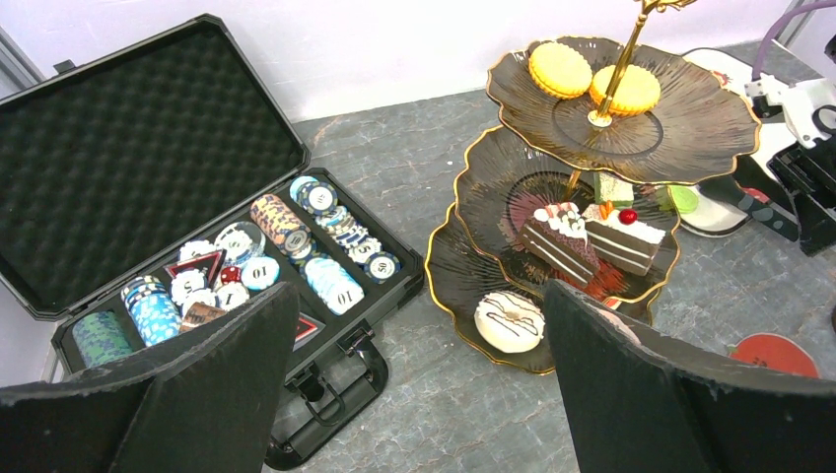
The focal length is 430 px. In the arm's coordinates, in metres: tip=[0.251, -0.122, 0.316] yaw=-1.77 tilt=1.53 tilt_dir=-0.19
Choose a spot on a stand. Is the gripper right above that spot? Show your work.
Stand: pixel (493, 177)
Going straight down, the gripper lands at: (434, 454)
Error right in the image ~ 0.060 m
Error up in the image ~ 0.202 m
Image right, in the arm's axes = (cos(yaw), sin(yaw)) = (cos(-1.77), sin(-1.77)) = (-0.198, -0.980)
Image up, in the arm's axes = (-sin(yaw), cos(yaw)) = (0.980, -0.198)
Move = error right * image right + error up * image up = 0.060 * (-0.198, -0.980) + 0.202 * (0.980, -0.198) = (0.186, -0.099) m
New position = tip + move = (0.251, -0.122) + (0.186, -0.099) = (0.437, -0.221) m
Distance to move = sqrt(0.186**2 + (-0.099)**2) = 0.211 m
Lined up (within 0.02 m)? 0.211 >= 0.02, so no
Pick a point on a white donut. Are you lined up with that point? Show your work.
White donut: pixel (509, 321)
Going straight down, the gripper lands at: (434, 454)
Error right in the image ~ 0.075 m
Error up in the image ~ 0.108 m
Image right, in the arm's axes = (cos(yaw), sin(yaw)) = (cos(-1.77), sin(-1.77)) = (-0.198, -0.980)
Image up, in the arm's axes = (-sin(yaw), cos(yaw)) = (0.980, -0.198)
Move = error right * image right + error up * image up = 0.075 * (-0.198, -0.980) + 0.108 * (0.980, -0.198) = (0.091, -0.095) m
New position = tip + move = (0.251, -0.122) + (0.091, -0.095) = (0.342, -0.217) m
Distance to move = sqrt(0.091**2 + (-0.095)**2) = 0.132 m
Lined up (within 0.02 m)? 0.132 >= 0.02, so no
